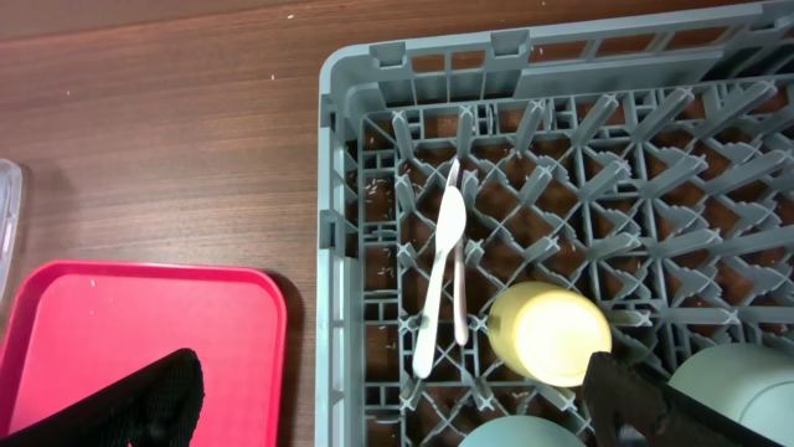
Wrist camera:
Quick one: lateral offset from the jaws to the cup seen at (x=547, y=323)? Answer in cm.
For the cup seen at (x=547, y=323): 9.2 cm to the right.
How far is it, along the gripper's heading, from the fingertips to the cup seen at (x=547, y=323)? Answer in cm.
The cup seen at (x=547, y=323): 12.3 cm.
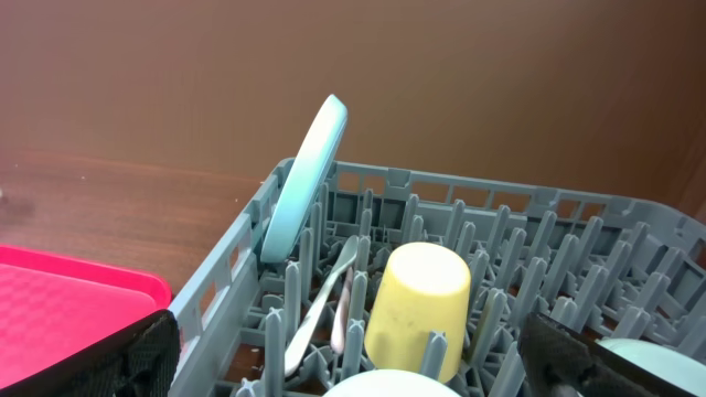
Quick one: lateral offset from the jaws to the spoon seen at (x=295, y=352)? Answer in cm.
For the spoon seen at (x=295, y=352): 4.2 cm to the left.
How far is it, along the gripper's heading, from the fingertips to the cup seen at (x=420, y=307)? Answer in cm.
The cup seen at (x=420, y=307): 10.7 cm.
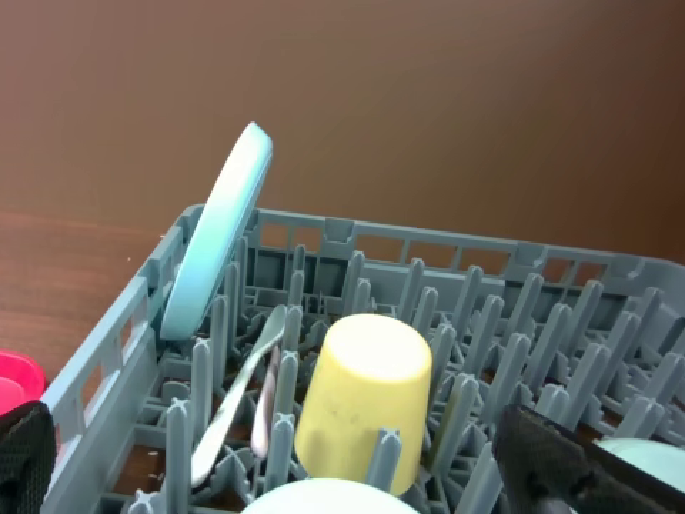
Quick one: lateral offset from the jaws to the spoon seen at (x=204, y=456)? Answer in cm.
For the spoon seen at (x=204, y=456): 4.2 cm to the left.
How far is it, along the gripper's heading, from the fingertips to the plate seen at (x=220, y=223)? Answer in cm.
The plate seen at (x=220, y=223): 19.3 cm.
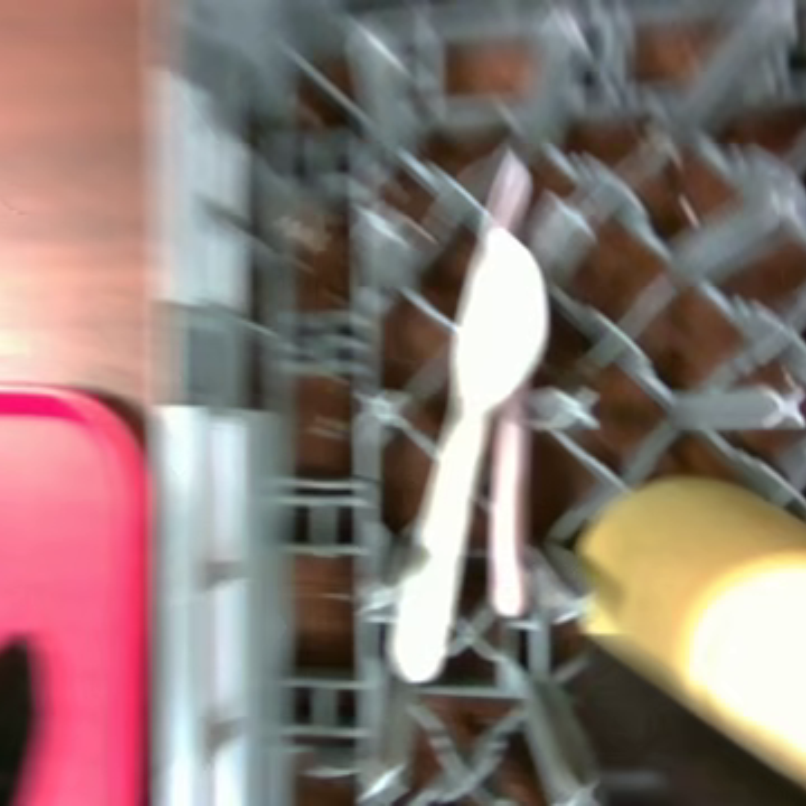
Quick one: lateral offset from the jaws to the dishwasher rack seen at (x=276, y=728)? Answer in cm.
For the dishwasher rack: 1.2 cm to the left.
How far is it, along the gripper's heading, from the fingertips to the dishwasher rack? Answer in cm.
The dishwasher rack: 12.8 cm.
